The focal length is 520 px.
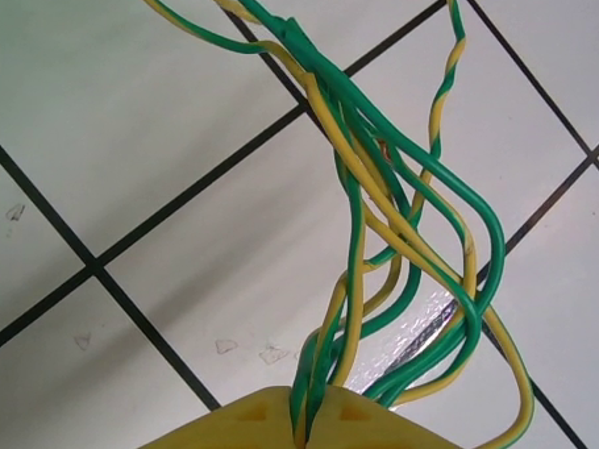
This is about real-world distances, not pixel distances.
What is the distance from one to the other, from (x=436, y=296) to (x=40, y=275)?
146mm

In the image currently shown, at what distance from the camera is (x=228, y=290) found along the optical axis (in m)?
0.187

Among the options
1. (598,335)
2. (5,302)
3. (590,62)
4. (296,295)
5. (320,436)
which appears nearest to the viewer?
(320,436)

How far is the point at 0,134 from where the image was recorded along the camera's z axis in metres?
0.173

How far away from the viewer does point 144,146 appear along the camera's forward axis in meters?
0.186

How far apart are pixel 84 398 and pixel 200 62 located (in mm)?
126

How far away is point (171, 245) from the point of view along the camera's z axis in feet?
0.602

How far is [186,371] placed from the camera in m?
0.178

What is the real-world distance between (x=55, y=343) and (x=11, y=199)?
0.050 m

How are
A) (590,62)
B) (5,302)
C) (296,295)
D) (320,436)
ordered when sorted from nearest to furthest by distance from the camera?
(320,436) → (5,302) → (296,295) → (590,62)

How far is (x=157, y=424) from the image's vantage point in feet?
0.566

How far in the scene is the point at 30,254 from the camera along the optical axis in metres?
0.170

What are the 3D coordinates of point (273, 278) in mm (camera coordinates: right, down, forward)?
(-10, 20, 192)

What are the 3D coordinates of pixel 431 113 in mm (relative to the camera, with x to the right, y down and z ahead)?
(55, -47, 220)

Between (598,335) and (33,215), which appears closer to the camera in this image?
(33,215)

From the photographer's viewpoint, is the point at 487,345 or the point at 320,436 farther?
the point at 487,345

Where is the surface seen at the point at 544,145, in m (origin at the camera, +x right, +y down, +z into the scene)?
(0.112, -0.036, 0.238)

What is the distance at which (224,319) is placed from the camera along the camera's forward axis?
0.605 ft

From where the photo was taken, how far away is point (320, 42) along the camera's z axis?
213 millimetres

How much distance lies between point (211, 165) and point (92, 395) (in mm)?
89

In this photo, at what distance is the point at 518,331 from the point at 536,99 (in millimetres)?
106

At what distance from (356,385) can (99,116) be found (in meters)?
0.135

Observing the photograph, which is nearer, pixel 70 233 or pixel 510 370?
pixel 70 233
